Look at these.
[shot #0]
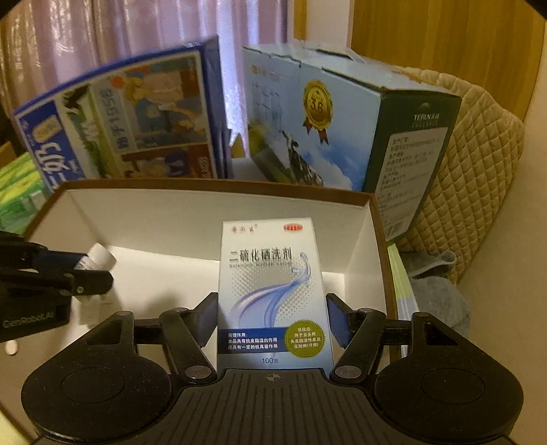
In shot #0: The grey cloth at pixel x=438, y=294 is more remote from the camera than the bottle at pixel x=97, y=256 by 26.6 centimeters.
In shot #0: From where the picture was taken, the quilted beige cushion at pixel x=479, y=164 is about 37.5 centimeters away.
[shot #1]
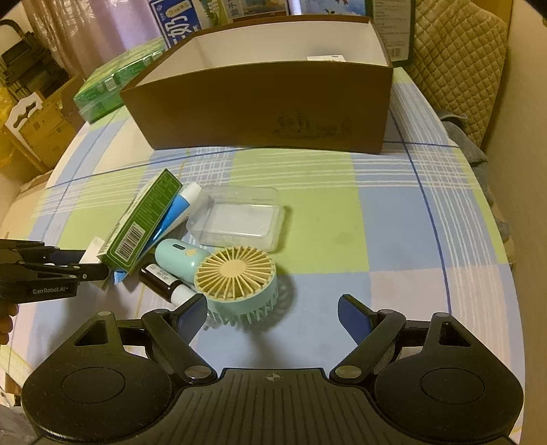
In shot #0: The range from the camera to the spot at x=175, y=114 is 22.5 centimeters.
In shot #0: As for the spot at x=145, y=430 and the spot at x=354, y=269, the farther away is the spot at x=354, y=269.
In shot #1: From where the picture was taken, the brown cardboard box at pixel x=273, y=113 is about 26.8 centimeters away.
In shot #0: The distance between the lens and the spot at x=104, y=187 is 22.7 centimeters.
